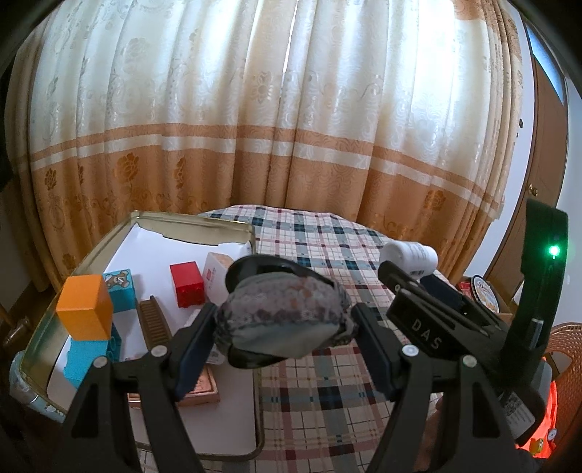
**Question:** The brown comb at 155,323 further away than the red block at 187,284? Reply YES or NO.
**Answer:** NO

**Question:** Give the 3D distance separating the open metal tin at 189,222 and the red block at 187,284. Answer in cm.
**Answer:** 14 cm

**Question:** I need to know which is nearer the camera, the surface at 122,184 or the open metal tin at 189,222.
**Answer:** The open metal tin at 189,222

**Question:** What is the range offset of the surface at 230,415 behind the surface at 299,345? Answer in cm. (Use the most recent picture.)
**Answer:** 6 cm

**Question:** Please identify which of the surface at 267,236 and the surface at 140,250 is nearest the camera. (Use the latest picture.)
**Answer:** The surface at 140,250

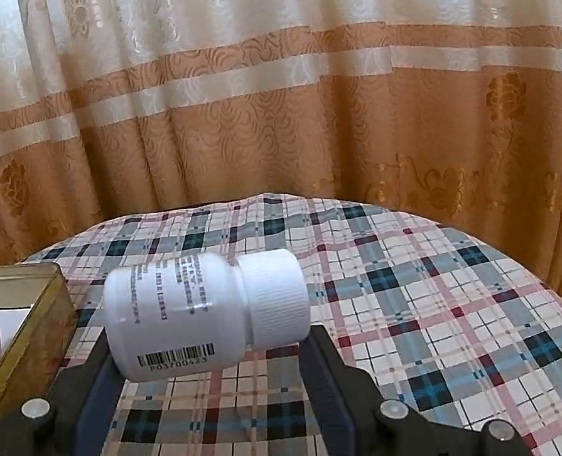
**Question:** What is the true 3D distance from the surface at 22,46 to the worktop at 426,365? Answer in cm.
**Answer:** 64 cm

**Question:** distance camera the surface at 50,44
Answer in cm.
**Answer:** 39 cm

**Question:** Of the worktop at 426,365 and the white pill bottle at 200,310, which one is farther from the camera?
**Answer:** The worktop

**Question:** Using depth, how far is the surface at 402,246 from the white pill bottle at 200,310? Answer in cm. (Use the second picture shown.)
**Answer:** 26 cm

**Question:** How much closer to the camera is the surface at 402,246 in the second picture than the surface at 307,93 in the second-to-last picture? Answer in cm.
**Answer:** 8 cm

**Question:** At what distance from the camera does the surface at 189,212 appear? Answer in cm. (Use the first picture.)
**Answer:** 58 cm

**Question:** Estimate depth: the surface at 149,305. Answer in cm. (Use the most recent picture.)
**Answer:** 9 cm

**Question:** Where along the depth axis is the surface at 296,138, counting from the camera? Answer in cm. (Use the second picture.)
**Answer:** 44 cm

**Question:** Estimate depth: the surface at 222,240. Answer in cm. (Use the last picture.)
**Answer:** 37 cm

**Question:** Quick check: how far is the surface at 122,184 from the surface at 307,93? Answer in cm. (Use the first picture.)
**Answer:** 53 cm

